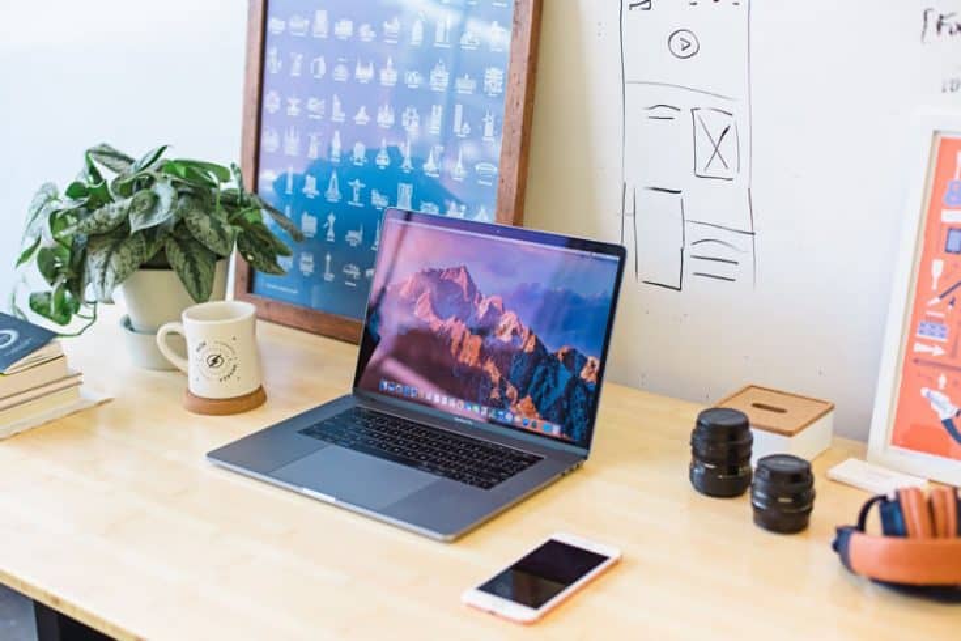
Determine whether the laptop at column 455, row 378 is narrower than 0.4 metres.
a. Yes b. No
a.
How much does the white smartphone at column 543, row 578 measure along its longest side?
a. 0.15 metres b. 0.10 metres
a.
wondering how long the white ceramic planter at column 158, row 310 is
a. 0.16 metres b. 0.04 metres c. 0.10 metres d. 0.07 metres
a.
The laptop keyboard at column 421, row 446 — how long is it?
a. 0.52 metres b. 0.25 metres
b.
Depth check: which is nearer the camera, the white smartphone at column 543, row 578 or the white ceramic planter at column 158, row 310?
a. the white ceramic planter b. the white smartphone
b.
